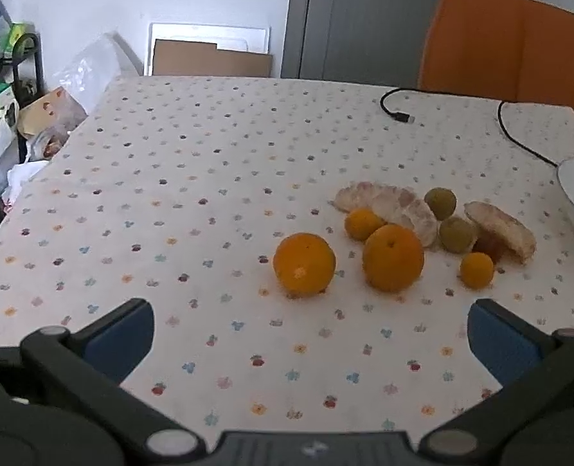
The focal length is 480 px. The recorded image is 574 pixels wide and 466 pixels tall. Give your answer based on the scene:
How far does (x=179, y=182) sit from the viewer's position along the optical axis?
39.6 centimetres

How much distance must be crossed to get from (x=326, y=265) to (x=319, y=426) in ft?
0.334

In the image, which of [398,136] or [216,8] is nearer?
[398,136]

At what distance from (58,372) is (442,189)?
359mm

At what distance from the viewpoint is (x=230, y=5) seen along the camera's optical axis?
1.630 m

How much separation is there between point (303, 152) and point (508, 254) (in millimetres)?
214

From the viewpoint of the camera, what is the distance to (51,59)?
5.499ft

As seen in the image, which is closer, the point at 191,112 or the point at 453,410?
the point at 453,410

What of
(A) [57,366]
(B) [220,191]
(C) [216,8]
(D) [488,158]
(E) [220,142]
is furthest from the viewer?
(C) [216,8]

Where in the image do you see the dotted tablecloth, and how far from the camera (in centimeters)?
(190, 172), 40.8 centimeters

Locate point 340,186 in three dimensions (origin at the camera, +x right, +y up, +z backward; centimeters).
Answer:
(4.7, 4.1, -41.6)

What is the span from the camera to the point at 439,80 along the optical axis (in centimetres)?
75.9

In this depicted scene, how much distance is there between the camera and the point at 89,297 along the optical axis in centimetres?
27.9

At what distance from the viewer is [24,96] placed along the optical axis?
162.0 centimetres

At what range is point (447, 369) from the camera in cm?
26.2

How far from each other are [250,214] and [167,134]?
156 mm

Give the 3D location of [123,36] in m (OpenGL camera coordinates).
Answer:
(-0.640, 0.741, -1.658)

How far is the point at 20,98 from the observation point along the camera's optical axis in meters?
1.586
